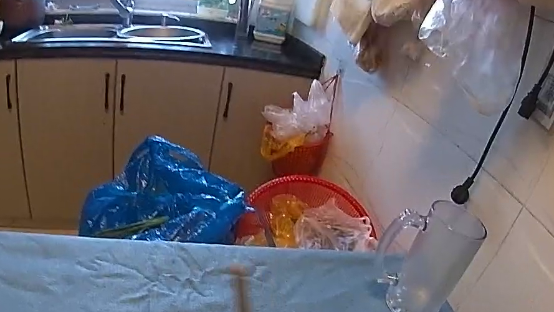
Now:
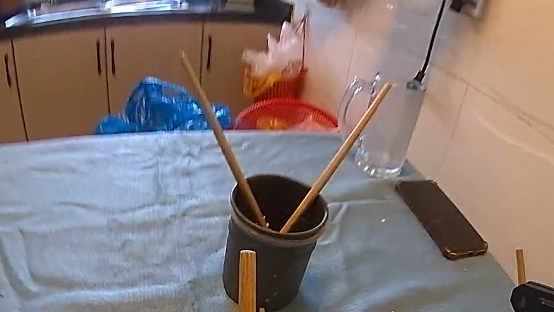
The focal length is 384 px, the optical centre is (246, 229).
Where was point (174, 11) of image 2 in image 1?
[194, 49]
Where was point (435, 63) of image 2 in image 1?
[487, 171]
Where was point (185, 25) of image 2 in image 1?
[204, 67]
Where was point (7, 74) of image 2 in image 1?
[8, 97]
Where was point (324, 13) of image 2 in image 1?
[361, 76]
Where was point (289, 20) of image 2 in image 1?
[319, 75]
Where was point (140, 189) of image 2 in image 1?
out of view
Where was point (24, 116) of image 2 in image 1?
[22, 147]
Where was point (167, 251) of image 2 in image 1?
out of view
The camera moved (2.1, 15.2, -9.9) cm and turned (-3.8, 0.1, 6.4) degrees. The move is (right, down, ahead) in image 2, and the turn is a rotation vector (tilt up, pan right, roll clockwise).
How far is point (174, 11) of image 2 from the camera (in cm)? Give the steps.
Match in image 1: (194, 49)
Lens distortion: too large to triangulate
Estimated depth ≈ 124.2 cm
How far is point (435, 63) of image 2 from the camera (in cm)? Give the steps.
Match in image 1: (487, 171)
Lens distortion: too large to triangulate
Estimated depth ≈ 67.0 cm
